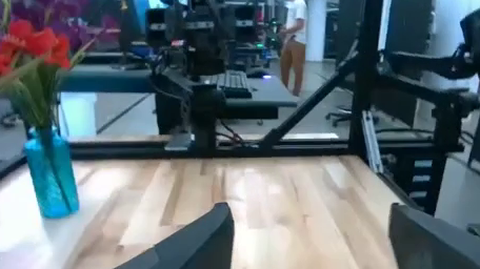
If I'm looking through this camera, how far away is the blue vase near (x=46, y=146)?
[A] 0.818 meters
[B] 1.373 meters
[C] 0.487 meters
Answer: [C]
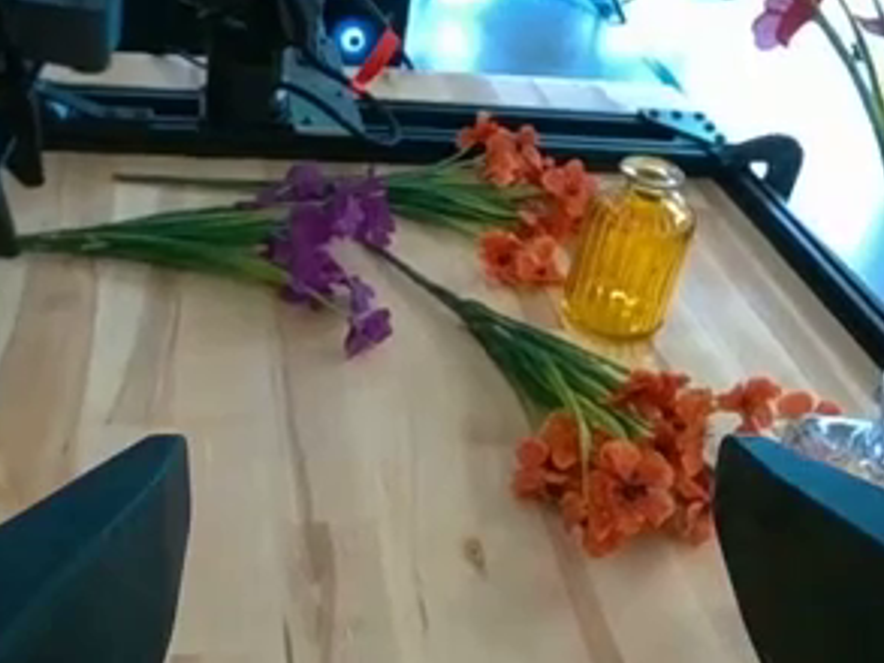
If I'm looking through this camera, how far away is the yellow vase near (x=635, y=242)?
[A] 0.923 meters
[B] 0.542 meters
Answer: [B]
